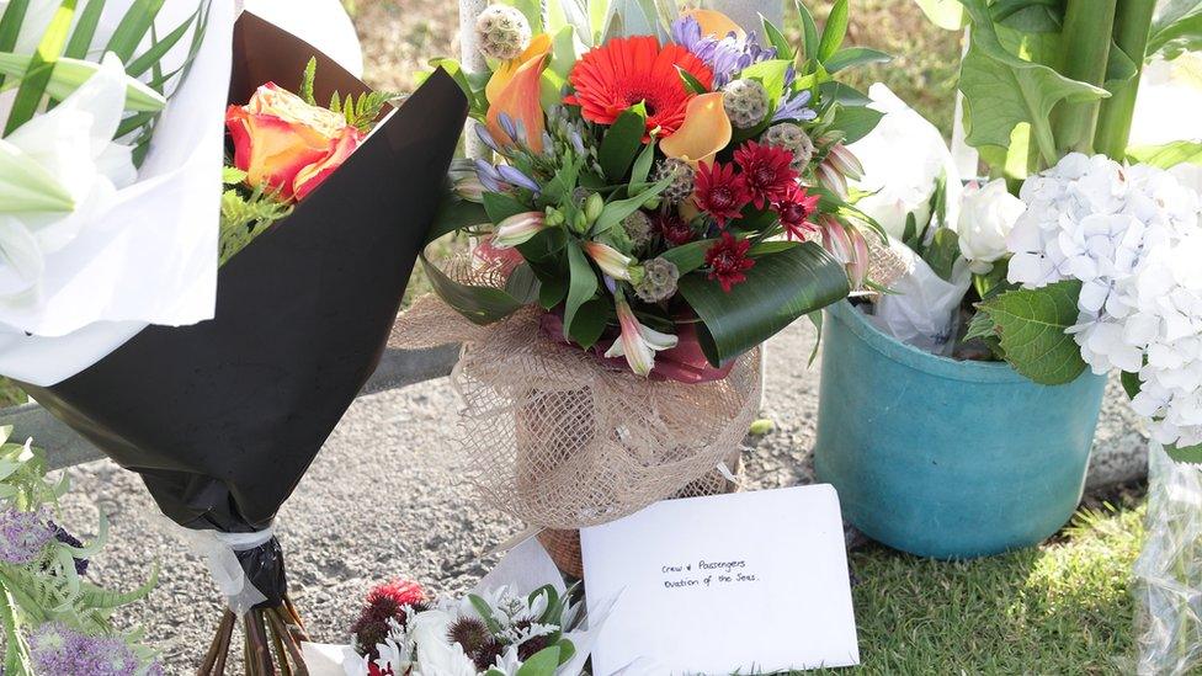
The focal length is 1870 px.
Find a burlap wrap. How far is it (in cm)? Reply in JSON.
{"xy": [578, 422], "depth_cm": 135.8}
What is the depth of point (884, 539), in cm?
163.6
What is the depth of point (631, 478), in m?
1.357
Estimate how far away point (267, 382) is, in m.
1.184
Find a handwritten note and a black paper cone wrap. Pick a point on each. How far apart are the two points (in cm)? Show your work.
Handwritten note: at (724, 586), depth ≈ 150.4 cm
Black paper cone wrap: at (272, 319), depth ≈ 116.0 cm
Gap across the image ≈ 36.9 cm
Depth gap = 150.4 − 116.0 = 34.4 cm
Straight-line distance = √(gap across the image² + depth gap²) = √(36.9² + 34.4²) = 50.4 cm
